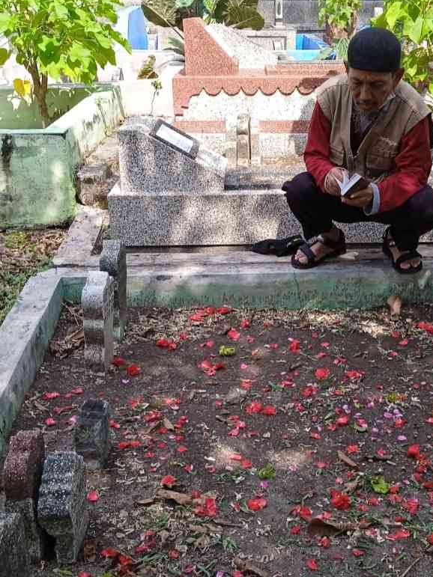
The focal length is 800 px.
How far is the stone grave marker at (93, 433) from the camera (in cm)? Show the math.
Edge pixels: (94, 398), (93, 467)
Actual span across the view ≈ 22.8 cm
Span in pixels = √((94 - 93)² + (467 - 398)²) = 69 px
Distance = focal length × actual span / span in pixels = 800 × 22.8 / 69 = 264.3 cm
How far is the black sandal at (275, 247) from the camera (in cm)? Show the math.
Edge pixels: (251, 249), (304, 242)
Actual span across the view ≈ 28.5 cm
Span in pixels = √((304 - 251)² + (249 - 242)²) = 53 px
Distance = focal length × actual span / span in pixels = 800 × 28.5 / 53 = 430.2 cm
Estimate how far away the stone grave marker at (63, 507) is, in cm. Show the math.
Edge pixels: (58, 451), (66, 564)
Actual span across the view ≈ 31.1 cm
Span in pixels = √((66 - 58)² + (564 - 451)²) = 113 px
Distance = focal length × actual span / span in pixels = 800 × 31.1 / 113 = 220.2 cm
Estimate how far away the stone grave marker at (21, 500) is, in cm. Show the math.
Edge pixels: (33, 430), (34, 561)
Actual span across the view ≈ 35.1 cm
Span in pixels = √((34 - 33)² + (561 - 430)²) = 131 px
Distance = focal length × actual span / span in pixels = 800 × 35.1 / 131 = 214.4 cm
